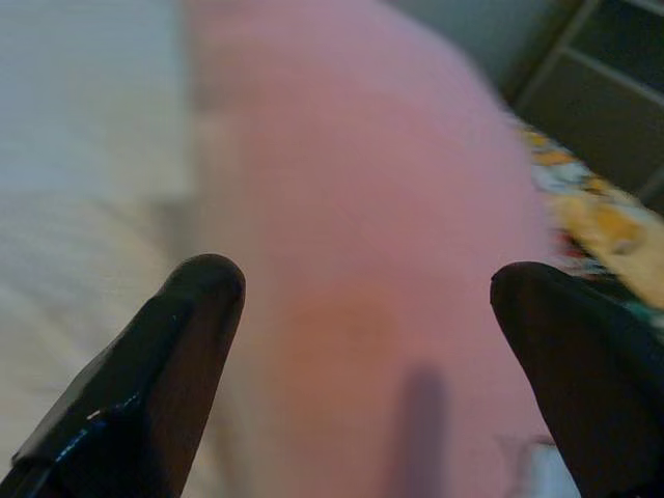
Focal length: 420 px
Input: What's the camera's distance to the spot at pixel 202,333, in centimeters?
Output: Estimated at 7.7 centimeters.
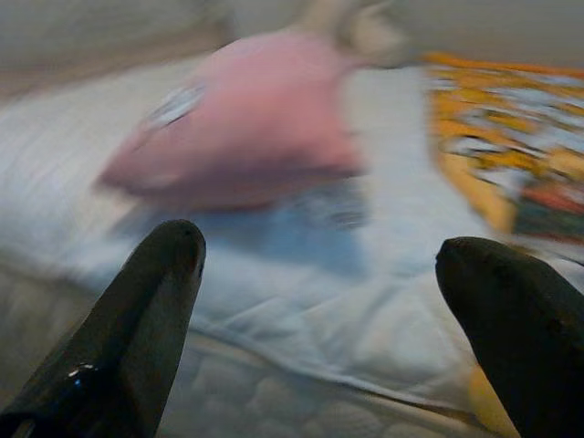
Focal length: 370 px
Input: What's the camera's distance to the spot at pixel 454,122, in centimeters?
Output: Estimated at 72.6 centimeters.
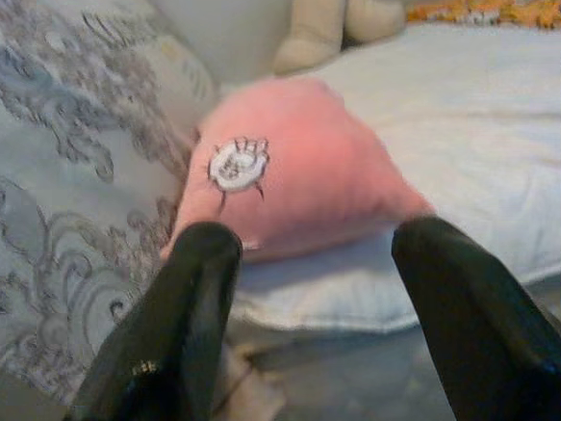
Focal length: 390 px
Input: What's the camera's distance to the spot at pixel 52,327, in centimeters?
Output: Estimated at 29.1 centimeters.
